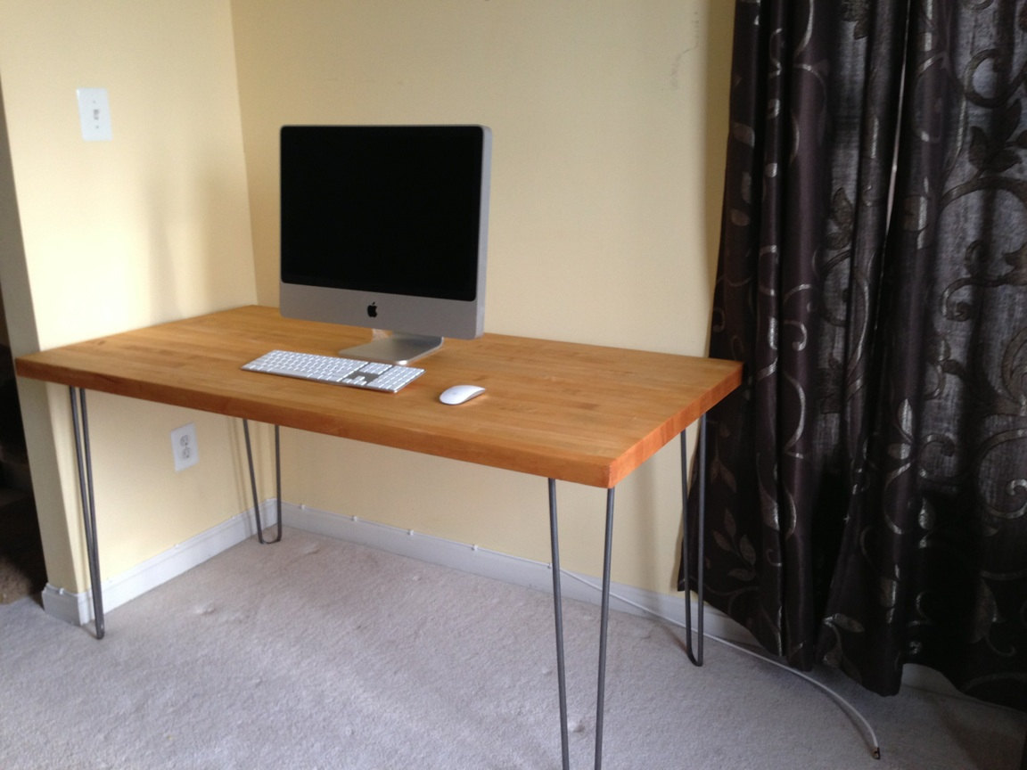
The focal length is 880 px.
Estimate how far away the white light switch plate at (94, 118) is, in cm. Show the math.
Endpoints: (91, 88), (97, 141)
True span ~ 12.5 cm
Apparent span = sqrt((97 - 91)**2 + (141 - 88)**2) = 53 px
Distance = focal length * true span / apparent span = 880 * 12.5 / 53 = 207.5 cm
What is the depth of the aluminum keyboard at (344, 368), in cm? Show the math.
Endpoints: (251, 360), (411, 382)
True span ~ 32.2 cm
Apparent span = sqrt((411 - 251)**2 + (382 - 360)**2) = 162 px
Distance = focal length * true span / apparent span = 880 * 32.2 / 162 = 174.9 cm
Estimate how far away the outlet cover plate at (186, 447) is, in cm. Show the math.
Endpoints: (182, 426), (187, 468)
True span ~ 11.8 cm
Apparent span = sqrt((187 - 182)**2 + (468 - 426)**2) = 42 px
Distance = focal length * true span / apparent span = 880 * 11.8 / 42 = 247.2 cm
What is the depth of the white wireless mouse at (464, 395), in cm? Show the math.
Endpoints: (438, 398), (484, 390)
True span ~ 8.5 cm
Apparent span = sqrt((484 - 438)**2 + (398 - 390)**2) = 47 px
Distance = focal length * true span / apparent span = 880 * 8.5 / 47 = 159.1 cm
